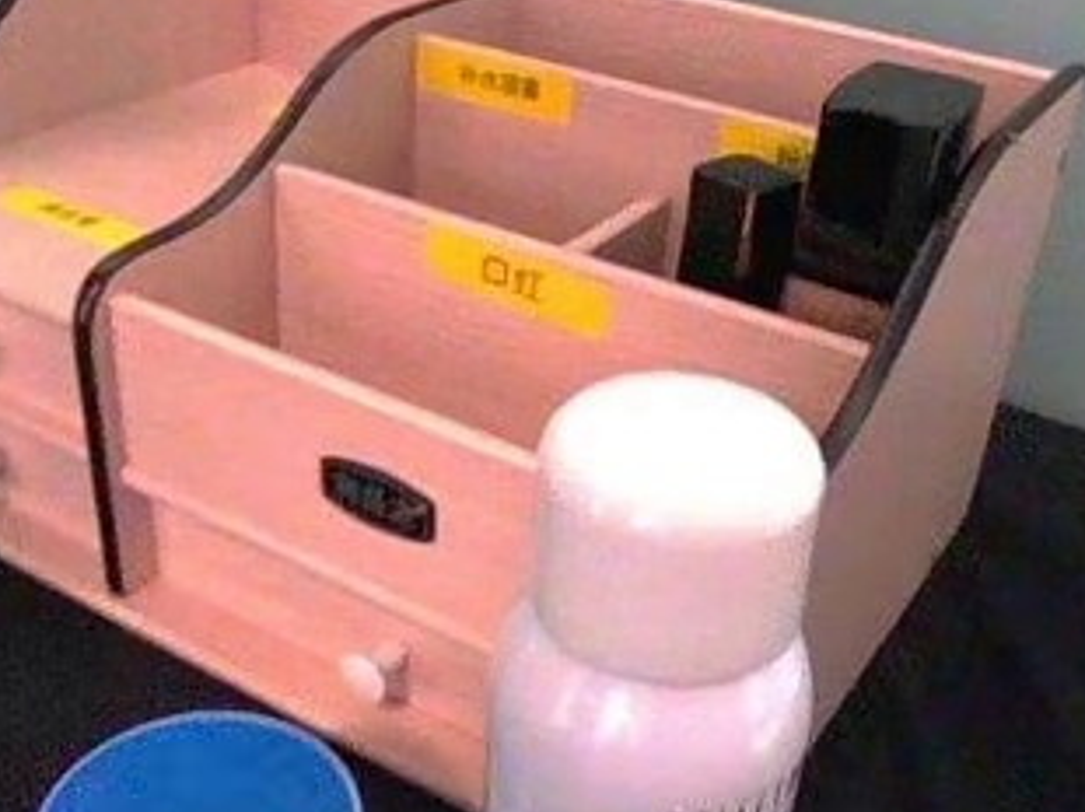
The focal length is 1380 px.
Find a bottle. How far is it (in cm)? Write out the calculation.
Pixel: (649, 778)
Opposite edges: (488, 771), (796, 787)
Size in pixels = sqrt((796 - 488)^2 + (787 - 771)^2) = 308 px
Real size ≈ 4.1 cm
Distance = focal length * real size / size in pixels = 1380 * 4.1 / 308 = 18.4 cm
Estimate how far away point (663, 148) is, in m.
0.349
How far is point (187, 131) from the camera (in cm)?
42.1
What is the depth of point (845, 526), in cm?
27.7
